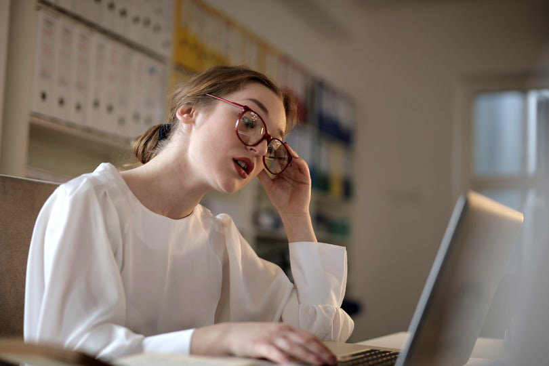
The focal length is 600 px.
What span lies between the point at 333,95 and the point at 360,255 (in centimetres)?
148

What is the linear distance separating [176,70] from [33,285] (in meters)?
2.14

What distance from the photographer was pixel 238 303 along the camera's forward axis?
1408 millimetres

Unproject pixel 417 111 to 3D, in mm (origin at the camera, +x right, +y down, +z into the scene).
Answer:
(1259, -628, 5270)

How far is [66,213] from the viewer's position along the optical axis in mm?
1024

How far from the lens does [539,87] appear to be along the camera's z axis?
494 cm

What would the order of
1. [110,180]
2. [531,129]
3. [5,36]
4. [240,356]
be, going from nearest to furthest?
[240,356] < [110,180] < [5,36] < [531,129]

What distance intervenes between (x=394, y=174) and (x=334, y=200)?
653mm

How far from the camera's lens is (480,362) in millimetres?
1096

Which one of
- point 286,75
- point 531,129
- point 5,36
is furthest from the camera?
point 531,129

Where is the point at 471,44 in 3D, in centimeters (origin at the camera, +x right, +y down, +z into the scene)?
(170, -120, 518)

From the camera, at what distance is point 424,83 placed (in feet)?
17.3

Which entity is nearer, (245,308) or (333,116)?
(245,308)

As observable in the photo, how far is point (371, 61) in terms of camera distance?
18.0 ft

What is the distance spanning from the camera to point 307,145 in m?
4.28

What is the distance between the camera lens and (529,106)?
4988 mm

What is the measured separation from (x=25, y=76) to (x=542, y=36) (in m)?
4.22

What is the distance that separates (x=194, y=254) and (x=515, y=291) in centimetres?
73

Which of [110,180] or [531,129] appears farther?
[531,129]

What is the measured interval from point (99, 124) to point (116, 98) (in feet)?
0.55

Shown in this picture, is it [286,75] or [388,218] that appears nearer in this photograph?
[286,75]

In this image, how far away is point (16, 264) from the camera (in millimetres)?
1216

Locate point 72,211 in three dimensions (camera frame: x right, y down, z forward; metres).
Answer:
(-0.35, 0.05, 1.03)
